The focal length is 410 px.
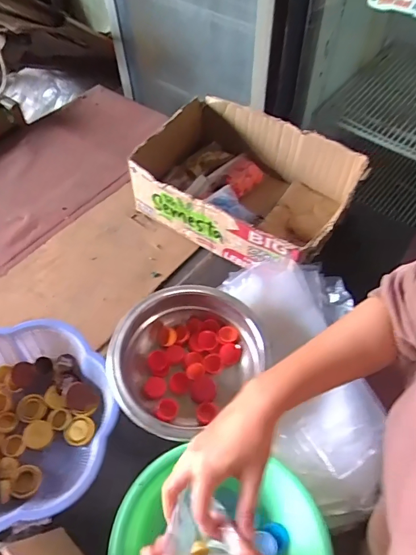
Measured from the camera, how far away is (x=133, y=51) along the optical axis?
1.161 meters

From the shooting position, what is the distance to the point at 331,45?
1081 mm

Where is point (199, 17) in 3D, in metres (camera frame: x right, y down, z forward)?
(-0.022, -0.650, 1.018)

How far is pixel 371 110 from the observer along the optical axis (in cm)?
109.7

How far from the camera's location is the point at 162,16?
1042mm

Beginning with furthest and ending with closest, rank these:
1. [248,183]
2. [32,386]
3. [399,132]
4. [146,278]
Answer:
[399,132], [248,183], [146,278], [32,386]

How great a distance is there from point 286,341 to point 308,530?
24.7 cm

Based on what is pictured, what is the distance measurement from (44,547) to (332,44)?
121.4 centimetres

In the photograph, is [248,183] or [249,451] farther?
[248,183]

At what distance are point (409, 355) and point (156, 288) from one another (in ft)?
1.468

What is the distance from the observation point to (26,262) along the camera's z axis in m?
0.758

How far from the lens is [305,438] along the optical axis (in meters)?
0.548

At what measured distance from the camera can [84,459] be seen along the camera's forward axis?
58.0 cm

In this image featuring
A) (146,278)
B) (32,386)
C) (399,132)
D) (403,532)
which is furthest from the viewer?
(399,132)

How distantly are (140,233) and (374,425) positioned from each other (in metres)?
0.523

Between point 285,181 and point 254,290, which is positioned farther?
point 285,181

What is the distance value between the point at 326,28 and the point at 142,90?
1.865 ft

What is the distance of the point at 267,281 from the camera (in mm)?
674

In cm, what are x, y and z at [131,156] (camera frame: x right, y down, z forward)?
(-13.9, -22.0, 73.8)

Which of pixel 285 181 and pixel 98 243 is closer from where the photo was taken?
pixel 98 243

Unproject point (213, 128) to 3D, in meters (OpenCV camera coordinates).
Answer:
(0.013, -0.333, 0.916)

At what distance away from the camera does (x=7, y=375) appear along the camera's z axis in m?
0.610

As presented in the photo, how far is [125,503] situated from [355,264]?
0.668 metres
